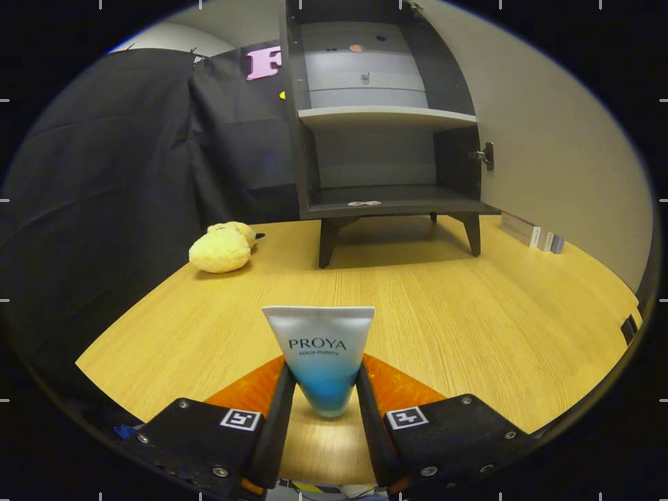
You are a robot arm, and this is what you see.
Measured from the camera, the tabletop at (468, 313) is 24 cm away.
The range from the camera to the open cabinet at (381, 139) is 51 cm.
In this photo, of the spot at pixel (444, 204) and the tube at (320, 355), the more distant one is the spot at pixel (444, 204).
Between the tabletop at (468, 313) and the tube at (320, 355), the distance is 23 cm.
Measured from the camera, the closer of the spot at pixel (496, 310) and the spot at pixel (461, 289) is the spot at pixel (496, 310).
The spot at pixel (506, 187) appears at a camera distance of 25 cm.
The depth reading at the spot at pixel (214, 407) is 6 cm.
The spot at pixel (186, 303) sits 31 cm from the camera.
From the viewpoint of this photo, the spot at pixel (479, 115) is 26 cm away.
